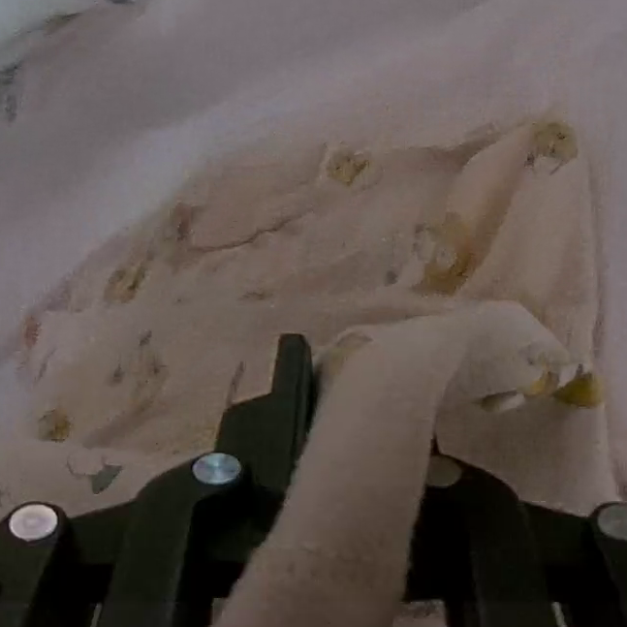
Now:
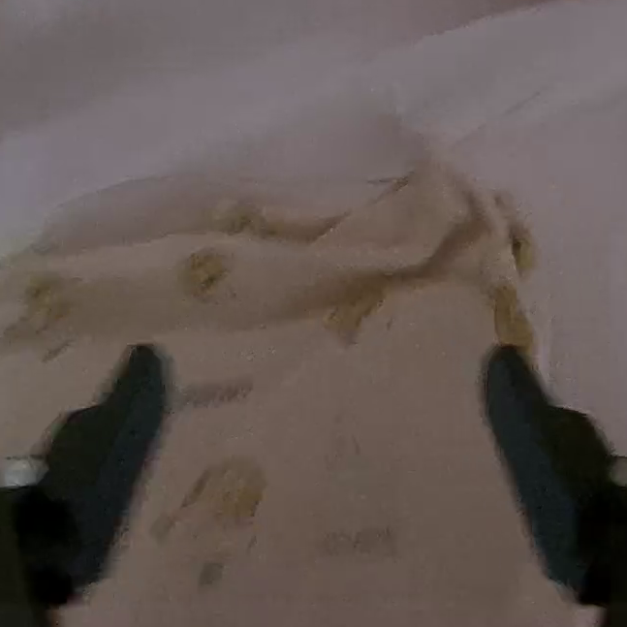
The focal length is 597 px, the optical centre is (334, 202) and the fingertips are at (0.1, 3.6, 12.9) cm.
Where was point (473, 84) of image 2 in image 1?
[523, 40]
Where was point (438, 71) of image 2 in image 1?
[495, 33]
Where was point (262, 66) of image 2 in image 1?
[355, 51]
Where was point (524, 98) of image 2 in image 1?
[565, 44]
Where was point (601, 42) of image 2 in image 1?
out of view
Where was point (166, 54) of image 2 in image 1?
[275, 53]
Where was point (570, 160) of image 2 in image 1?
[606, 87]
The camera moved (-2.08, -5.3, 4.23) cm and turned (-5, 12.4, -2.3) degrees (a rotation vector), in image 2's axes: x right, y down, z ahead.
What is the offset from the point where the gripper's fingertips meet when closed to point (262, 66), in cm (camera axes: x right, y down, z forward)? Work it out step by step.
In image 1: (355, 51)
Lens distortion: small
Corrected for the turn = (355, 51) rotated by (5, -12.4, 2.3) degrees = (231, -10)
Disparity in y = -10 − 66 = -76 px
Pixels from centre = -10 − 202 = -212 px
Depth = (focal length × move down − pixels from centre × move ahead) ÷ disparity = (597 × (-5.3) − (-212) × 4.23) ÷ (-76) = (-3164.1 − (-896.76)) ÷ (-76) = -2267.34 ÷ (-76) = 29.8 cm
Right of the camera ≈ -3.7 cm
Down from the camera ≈ -6.9 cm
From the fingertips = (right, down, depth) − fingertips = (-3.7, -6.9, 29.8) − (0.1, 3.6, 12.9) = (-3.8, -10.5, 16.9) cm
Would the fingertips close on that exact spot? no
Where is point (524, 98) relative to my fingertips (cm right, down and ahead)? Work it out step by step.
In image 1: (565, 44)
Lens distortion: too large to triangulate
Depth ≈ 22.8 cm
Right of the camera ≈ 7.6 cm
Down from the camera ≈ -4.2 cm
From the fingertips = (right, down, depth) − fingertips = (7.6, -4.2, 22.8) − (0.1, 3.6, 12.9) = (7.5, -7.8, 9.9) cm
Would the fingertips close on that exact spot? no
